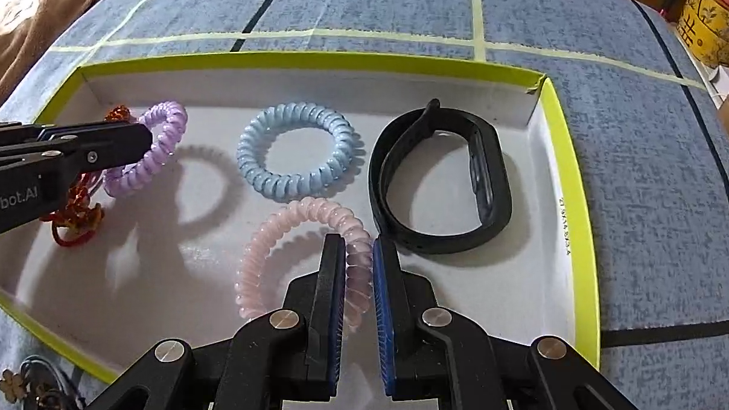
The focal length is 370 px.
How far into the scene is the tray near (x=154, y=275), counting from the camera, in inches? approx. 5.4 inches
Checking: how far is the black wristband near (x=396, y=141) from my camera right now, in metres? approx. 0.149 metres
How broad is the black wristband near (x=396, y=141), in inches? approx. 2.1 inches
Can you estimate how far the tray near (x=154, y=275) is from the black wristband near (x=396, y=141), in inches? approx. 4.6 inches
